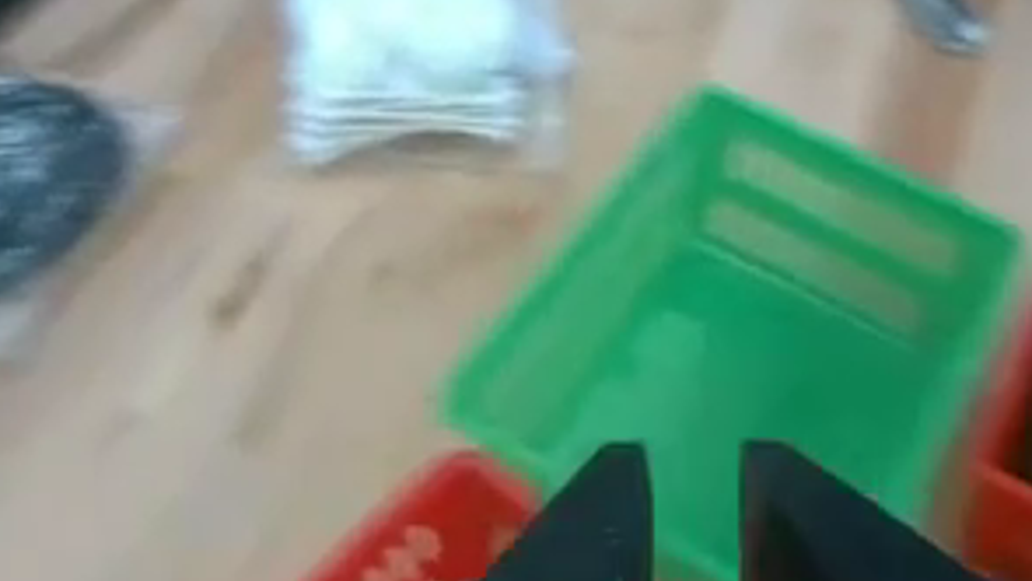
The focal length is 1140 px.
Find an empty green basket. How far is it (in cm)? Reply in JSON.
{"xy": [729, 320], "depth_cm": 37.7}
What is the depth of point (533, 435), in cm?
33.0
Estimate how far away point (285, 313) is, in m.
0.358
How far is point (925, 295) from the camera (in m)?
0.362
